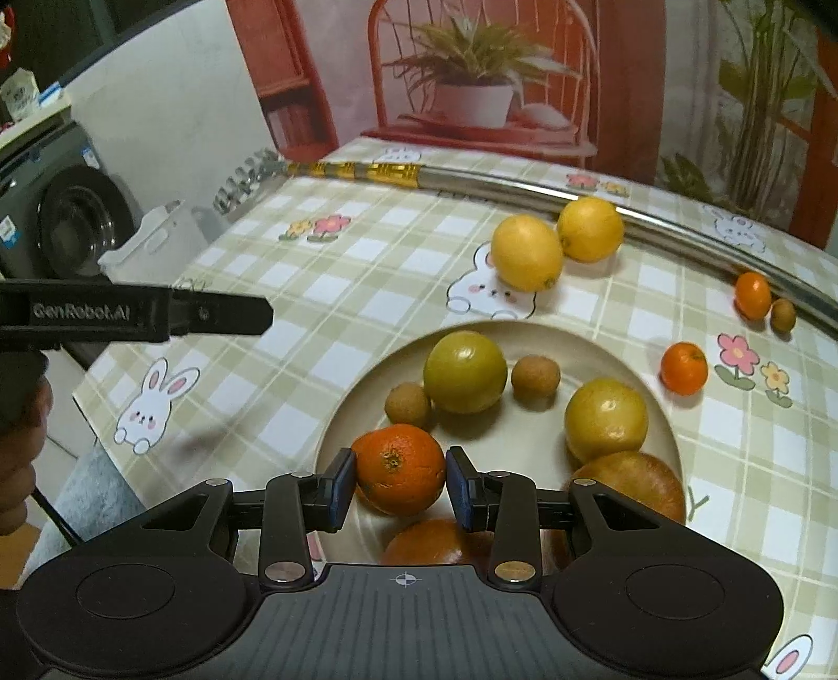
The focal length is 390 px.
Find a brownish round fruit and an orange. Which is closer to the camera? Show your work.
Brownish round fruit: pixel (537, 376), depth ≈ 21.5 cm
Orange: pixel (399, 468), depth ≈ 13.2 cm
Compare the depths: 13.2 < 21.5
Closer to the camera: orange
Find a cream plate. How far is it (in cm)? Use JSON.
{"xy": [513, 438], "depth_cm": 21.8}
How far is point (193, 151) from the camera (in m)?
1.094
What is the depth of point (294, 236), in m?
0.411
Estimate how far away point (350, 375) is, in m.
0.275
